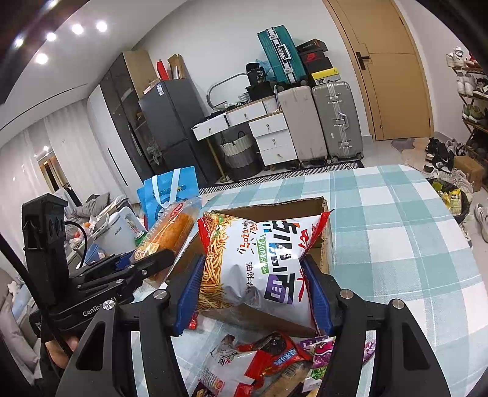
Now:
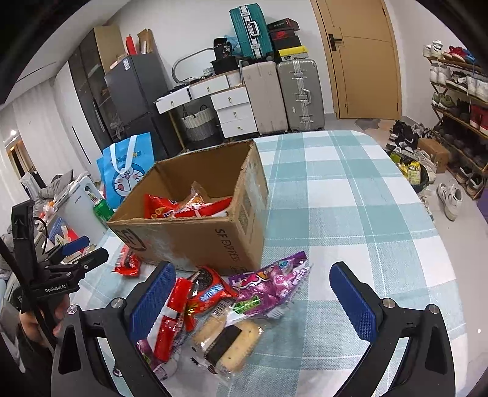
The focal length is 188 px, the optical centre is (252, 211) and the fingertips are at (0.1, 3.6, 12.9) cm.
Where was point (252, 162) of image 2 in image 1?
[329, 226]
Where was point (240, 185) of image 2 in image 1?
[325, 260]
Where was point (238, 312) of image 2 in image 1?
[315, 378]
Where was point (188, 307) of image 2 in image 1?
[262, 370]
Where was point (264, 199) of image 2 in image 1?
[332, 256]
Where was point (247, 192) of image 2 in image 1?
[327, 260]
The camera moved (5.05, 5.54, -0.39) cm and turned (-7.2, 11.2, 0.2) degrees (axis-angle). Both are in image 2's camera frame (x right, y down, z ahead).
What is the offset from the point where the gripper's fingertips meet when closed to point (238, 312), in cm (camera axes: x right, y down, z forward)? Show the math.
Match in image 1: (315, 378)
Lens distortion: too large to triangulate
Estimated depth ≈ 15.9 cm
Right of the camera ≈ -1.4 cm
Down from the camera ≈ 9.5 cm
From the fingertips = (right, down, depth) − fingertips = (-1.4, 9.5, 15.9) − (0.1, 3.6, 12.9) = (-1.5, 5.9, 3.0) cm
Would closing now pinch that exact spot? no
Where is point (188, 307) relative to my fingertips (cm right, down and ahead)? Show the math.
Match in image 1: (262, 370)
Lens distortion: too large to triangulate
Estimated depth ≈ 19.1 cm
Right of the camera ≈ -7.5 cm
Down from the camera ≈ 11.2 cm
From the fingertips = (right, down, depth) − fingertips = (-7.5, 11.2, 19.1) − (0.1, 3.6, 12.9) = (-7.6, 7.6, 6.2) cm
Would closing now pinch that exact spot? no
